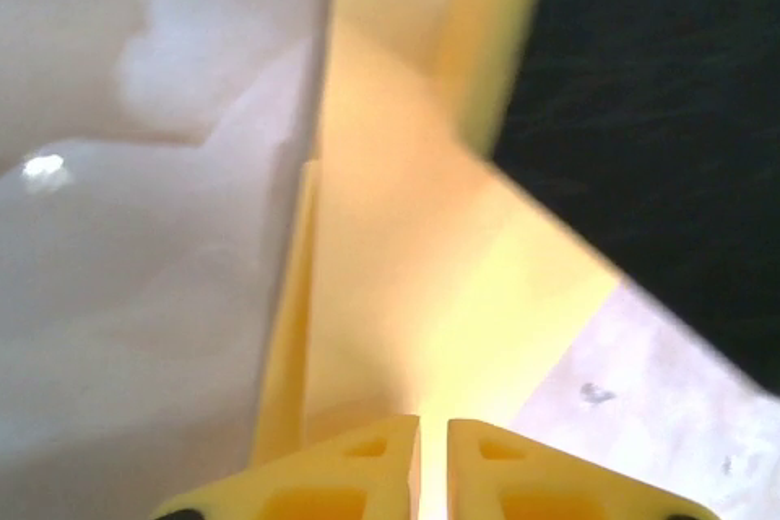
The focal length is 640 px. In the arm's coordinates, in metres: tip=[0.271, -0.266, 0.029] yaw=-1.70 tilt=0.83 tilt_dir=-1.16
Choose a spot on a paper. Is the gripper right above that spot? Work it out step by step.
Paper: pixel (408, 225)
Spot straight below the gripper: (370, 416)
Offset right in the picture ≈ 0.008 m
Offset up in the picture ≈ 0.031 m
Picture right, in the arm's axes = (cos(yaw), sin(yaw)) = (cos(-1.70), sin(-1.70)) = (-0.129, -0.992)
Picture up, in the arm's axes = (-sin(yaw), cos(yaw)) = (0.992, -0.129)
Move = offset right × picture right + offset up × picture up = 0.008 × (-0.129, -0.992) + 0.031 × (0.992, -0.129) = (0.030, -0.012) m
Target = tip + move = (0.271, -0.266) + (0.030, -0.012) = (0.301, -0.278) m
Length of the move = √(0.030² + (-0.012)²) = 0.032 m
Lined up (within 0.02 m)? 0.032 ≥ 0.02, so no
